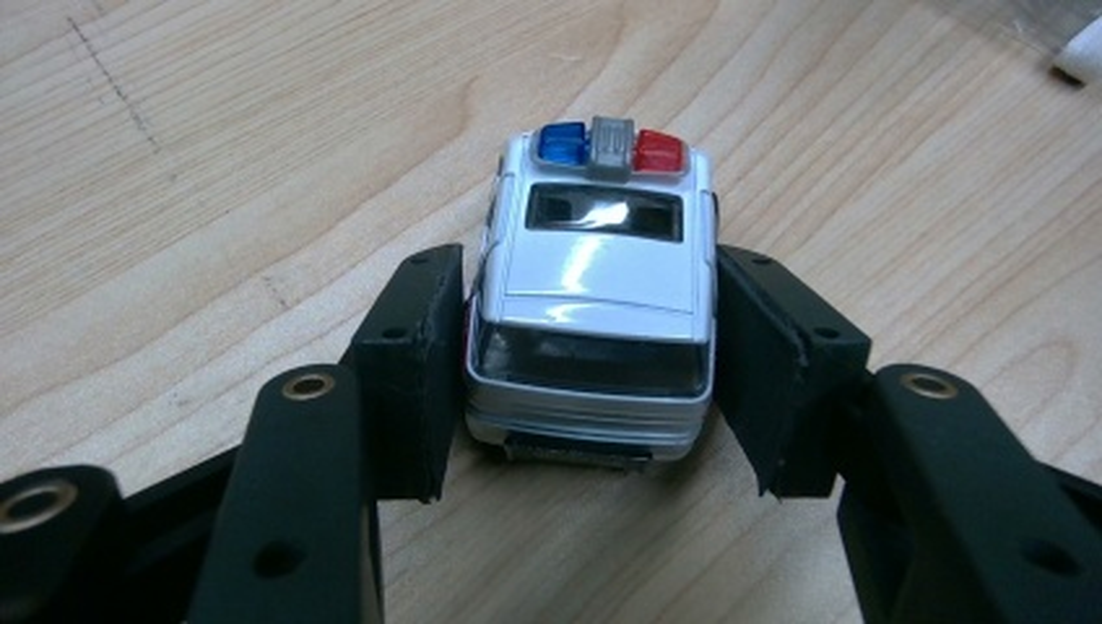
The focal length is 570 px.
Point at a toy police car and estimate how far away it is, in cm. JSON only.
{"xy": [591, 321], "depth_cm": 7.9}
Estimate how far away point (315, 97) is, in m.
0.14
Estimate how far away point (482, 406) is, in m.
0.08
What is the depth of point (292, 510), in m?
0.05
